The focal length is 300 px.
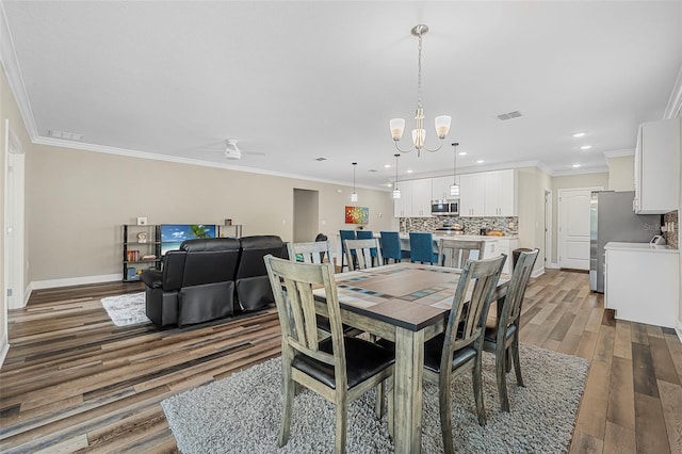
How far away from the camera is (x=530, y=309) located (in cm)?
405

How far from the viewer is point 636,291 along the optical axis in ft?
11.9

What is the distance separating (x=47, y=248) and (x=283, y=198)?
4789mm

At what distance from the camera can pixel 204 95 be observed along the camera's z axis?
325 cm

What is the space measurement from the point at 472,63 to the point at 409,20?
33.0 inches

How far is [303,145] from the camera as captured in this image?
527 centimetres

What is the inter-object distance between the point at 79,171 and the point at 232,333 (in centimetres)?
460

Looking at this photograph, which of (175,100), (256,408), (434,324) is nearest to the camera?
(434,324)

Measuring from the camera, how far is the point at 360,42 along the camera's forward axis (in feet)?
7.34

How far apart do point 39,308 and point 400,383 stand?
4.92 metres

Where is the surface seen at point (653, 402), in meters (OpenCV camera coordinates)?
(2.09, 1.17, 1.99)

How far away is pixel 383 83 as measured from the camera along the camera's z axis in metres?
2.92

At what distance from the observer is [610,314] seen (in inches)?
153

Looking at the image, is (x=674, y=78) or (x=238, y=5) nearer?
(x=238, y=5)

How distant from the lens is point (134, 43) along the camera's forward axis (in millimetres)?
2309

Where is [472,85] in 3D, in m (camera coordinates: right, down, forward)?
(1.29, -1.39, 2.93)

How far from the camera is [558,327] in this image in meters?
3.39

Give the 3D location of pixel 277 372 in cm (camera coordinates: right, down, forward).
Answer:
(-49, 113, 233)

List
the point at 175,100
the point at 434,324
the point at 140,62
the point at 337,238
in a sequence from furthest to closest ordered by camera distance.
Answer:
the point at 337,238 > the point at 175,100 > the point at 140,62 > the point at 434,324

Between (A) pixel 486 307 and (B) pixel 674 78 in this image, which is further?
(B) pixel 674 78

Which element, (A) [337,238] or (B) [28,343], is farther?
(A) [337,238]

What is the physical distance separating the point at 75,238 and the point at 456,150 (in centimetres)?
702

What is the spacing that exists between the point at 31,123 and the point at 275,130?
3338 mm
